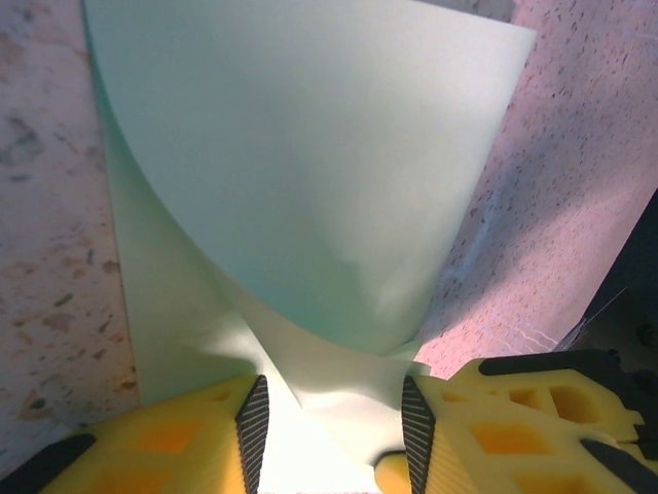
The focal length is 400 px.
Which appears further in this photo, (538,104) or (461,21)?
(538,104)

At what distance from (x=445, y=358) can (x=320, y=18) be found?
0.547ft

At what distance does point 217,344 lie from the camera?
0.08 m

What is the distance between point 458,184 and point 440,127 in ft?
0.08

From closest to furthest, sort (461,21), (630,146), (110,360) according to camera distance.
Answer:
(110,360)
(461,21)
(630,146)

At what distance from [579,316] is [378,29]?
1.882ft

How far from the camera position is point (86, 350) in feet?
0.20

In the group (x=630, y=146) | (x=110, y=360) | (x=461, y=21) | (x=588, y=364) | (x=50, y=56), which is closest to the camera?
(x=50, y=56)

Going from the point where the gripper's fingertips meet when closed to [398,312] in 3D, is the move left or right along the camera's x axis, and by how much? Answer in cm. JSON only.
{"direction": "right", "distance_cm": 2.1}

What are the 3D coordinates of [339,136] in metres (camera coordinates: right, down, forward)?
(0.002, -0.021, 0.075)

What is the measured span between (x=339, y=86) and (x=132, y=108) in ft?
0.12

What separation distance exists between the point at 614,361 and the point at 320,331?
3.39 inches

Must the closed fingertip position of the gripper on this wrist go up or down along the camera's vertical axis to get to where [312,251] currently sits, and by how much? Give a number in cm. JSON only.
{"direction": "up", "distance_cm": 3.3}

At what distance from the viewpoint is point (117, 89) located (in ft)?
0.15

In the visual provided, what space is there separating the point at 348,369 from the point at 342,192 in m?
0.04

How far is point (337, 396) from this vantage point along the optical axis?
0.10 m

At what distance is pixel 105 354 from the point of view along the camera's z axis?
62 millimetres

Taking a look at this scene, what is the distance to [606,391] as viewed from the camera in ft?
0.35

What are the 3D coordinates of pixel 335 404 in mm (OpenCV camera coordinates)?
(2, 41, 105)

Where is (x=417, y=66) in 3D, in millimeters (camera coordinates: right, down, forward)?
(18, -37, 82)

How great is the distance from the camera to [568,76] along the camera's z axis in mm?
138

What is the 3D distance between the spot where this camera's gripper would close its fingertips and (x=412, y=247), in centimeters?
4.5

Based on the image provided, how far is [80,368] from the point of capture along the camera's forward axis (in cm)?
6.1

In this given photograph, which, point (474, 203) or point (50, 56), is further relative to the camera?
point (474, 203)

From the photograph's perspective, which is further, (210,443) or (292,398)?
(292,398)

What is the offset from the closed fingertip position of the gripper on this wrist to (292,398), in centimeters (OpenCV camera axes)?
(-1.1, 0.6, 1.1)

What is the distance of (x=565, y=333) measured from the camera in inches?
20.22
